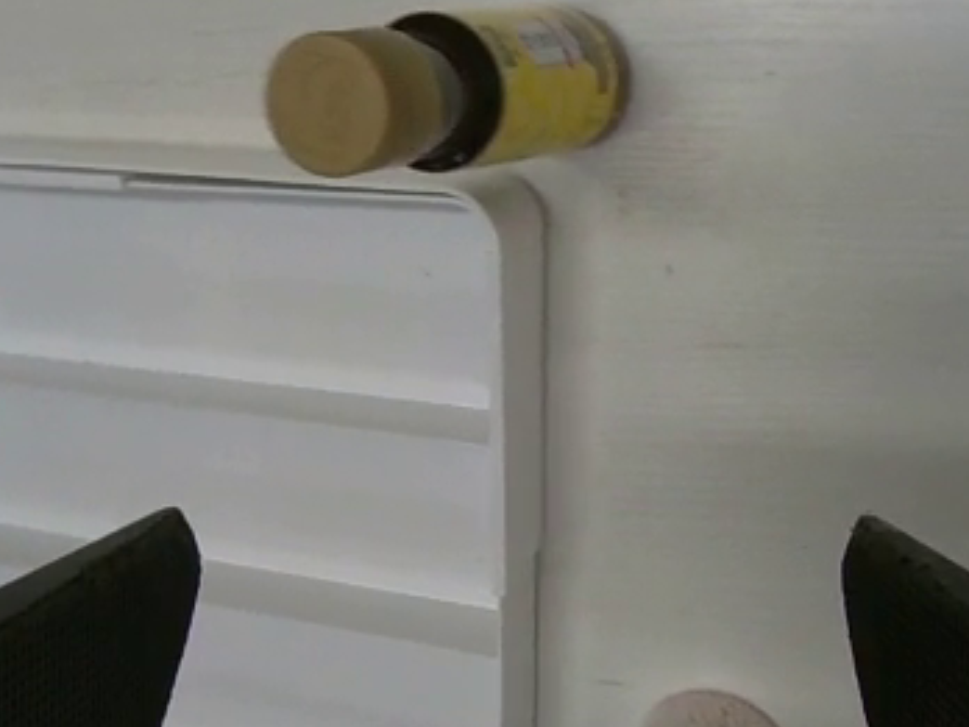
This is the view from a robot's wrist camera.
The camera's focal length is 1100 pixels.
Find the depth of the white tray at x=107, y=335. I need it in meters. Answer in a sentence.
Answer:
From the lens, the white tray at x=107, y=335 is about 0.426m away.
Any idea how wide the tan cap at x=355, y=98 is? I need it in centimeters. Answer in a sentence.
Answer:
From the image, the width of the tan cap at x=355, y=98 is estimated at 3.6cm.
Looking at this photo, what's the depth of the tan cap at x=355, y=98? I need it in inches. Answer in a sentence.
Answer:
The tan cap at x=355, y=98 sits 8.2in from the camera.
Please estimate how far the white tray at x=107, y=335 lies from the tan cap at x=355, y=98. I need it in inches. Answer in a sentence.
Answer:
The white tray at x=107, y=335 and the tan cap at x=355, y=98 sit about 10.2in from each other.
